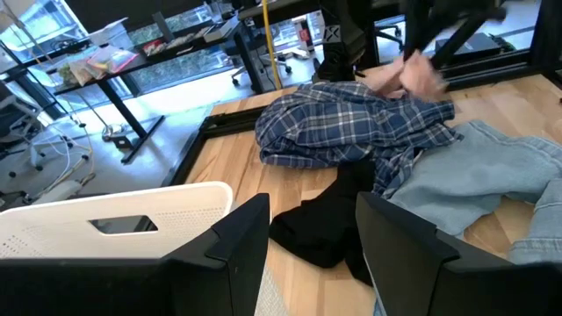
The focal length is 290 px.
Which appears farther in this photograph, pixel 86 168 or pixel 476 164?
pixel 86 168

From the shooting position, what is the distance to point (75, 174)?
2.939 meters

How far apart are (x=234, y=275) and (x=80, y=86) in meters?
2.725

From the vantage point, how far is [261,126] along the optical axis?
0.505 m

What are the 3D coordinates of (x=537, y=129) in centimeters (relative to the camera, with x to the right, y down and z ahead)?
(40.4, -5.1, 44.7)

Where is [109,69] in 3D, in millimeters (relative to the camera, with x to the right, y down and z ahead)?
(-1335, -702, 2162)

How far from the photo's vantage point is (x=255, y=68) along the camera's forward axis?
2422mm

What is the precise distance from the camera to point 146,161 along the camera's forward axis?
266.6 cm

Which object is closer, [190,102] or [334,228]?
[334,228]

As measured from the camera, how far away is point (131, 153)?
9.367 ft

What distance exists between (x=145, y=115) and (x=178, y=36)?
1.717 m

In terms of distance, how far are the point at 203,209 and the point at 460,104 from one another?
535mm

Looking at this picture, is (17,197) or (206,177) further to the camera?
(17,197)

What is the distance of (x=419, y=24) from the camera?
37.6cm

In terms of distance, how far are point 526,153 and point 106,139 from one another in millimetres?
3747

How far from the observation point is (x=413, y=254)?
6.6 centimetres

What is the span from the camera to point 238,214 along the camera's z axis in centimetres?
8.4

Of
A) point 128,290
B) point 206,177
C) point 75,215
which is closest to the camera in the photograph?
point 128,290

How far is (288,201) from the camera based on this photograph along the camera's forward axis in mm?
499

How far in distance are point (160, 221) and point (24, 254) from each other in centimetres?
19.5

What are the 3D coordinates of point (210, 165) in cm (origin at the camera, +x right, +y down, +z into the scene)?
(-17.0, 1.0, 66.5)

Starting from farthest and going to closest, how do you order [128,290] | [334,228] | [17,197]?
[17,197] > [334,228] > [128,290]

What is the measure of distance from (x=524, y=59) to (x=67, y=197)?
1.400 meters
